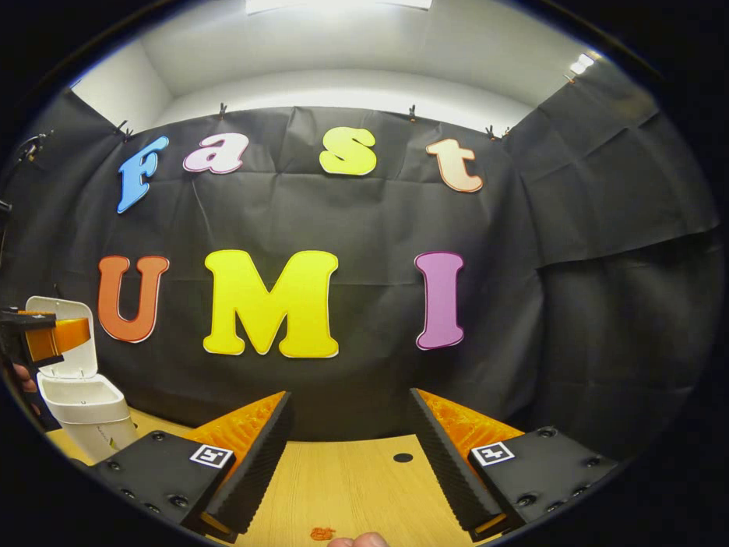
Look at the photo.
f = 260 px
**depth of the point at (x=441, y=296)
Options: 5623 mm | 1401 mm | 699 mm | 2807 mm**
699 mm

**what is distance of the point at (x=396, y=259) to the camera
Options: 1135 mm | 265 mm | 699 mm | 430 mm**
699 mm

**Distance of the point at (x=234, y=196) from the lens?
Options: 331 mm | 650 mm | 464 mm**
650 mm

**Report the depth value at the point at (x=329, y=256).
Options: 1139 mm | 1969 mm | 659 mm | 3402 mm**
659 mm

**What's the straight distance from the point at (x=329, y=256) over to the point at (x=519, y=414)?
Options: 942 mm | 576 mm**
942 mm

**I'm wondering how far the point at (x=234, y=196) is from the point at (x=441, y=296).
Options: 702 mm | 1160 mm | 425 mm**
702 mm

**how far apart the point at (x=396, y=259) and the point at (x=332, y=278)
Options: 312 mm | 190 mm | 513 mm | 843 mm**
190 mm

